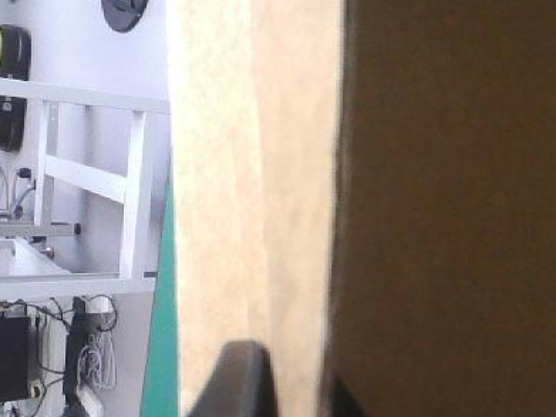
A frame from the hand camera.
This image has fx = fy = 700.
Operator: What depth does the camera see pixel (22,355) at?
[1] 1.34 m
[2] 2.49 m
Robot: [2]
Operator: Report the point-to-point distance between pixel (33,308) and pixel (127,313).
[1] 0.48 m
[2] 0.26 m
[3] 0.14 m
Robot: [1]
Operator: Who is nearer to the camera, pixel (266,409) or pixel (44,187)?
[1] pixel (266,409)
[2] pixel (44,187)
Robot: [1]
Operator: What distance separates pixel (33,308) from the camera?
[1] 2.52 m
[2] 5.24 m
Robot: [1]
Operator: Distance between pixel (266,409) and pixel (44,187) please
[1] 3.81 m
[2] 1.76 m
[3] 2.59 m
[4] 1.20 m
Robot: [3]
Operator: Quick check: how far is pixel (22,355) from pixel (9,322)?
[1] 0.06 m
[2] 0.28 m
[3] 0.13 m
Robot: [3]
